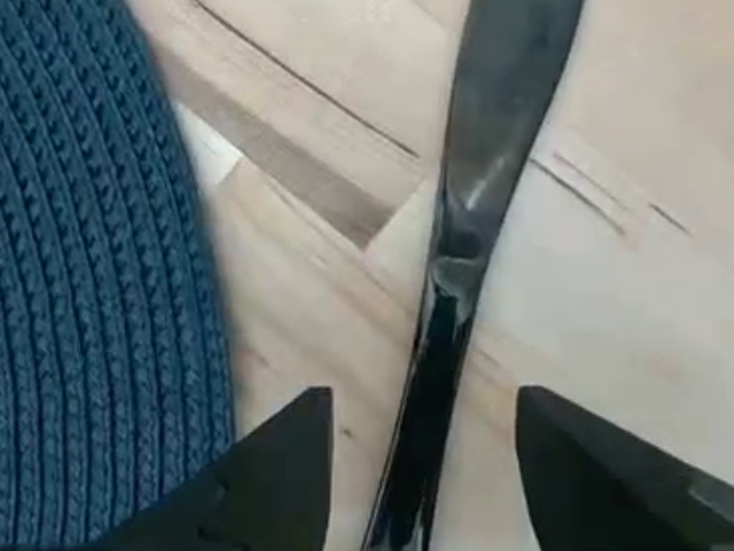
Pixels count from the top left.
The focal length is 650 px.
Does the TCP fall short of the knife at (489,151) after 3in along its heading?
nope
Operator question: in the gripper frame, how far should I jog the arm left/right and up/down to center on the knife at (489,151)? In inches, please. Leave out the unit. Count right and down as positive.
+0.6, -1.5
